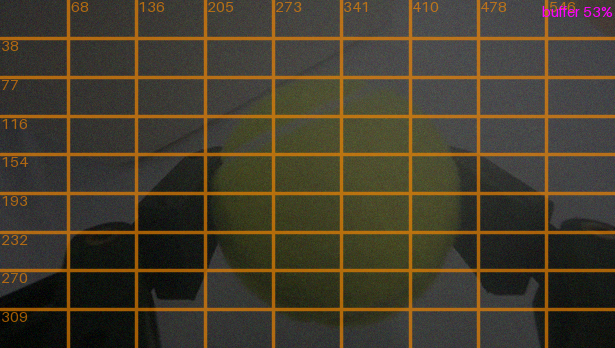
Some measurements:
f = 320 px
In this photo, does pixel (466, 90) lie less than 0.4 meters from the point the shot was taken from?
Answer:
yes
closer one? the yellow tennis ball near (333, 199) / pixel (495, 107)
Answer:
the yellow tennis ball near (333, 199)
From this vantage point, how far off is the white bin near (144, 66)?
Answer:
about 0.140 meters
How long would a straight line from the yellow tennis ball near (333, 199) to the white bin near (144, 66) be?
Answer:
about 0.119 meters
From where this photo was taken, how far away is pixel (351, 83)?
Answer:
about 0.083 meters
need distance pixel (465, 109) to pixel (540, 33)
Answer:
about 0.094 meters
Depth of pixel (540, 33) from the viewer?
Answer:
about 0.236 meters
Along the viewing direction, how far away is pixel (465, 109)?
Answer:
about 0.214 meters
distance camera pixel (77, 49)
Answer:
about 0.118 meters
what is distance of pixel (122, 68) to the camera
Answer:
about 0.135 meters
